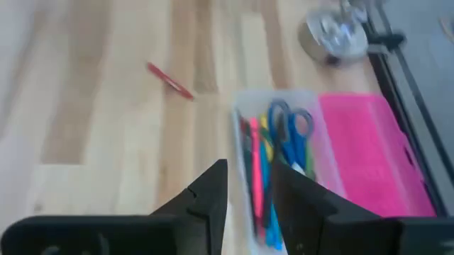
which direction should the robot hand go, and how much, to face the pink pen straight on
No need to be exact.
27 millimeters to the right and 107 millimeters down in the end effector's frame.

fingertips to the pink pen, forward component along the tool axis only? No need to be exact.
Around 151 millimeters to go.

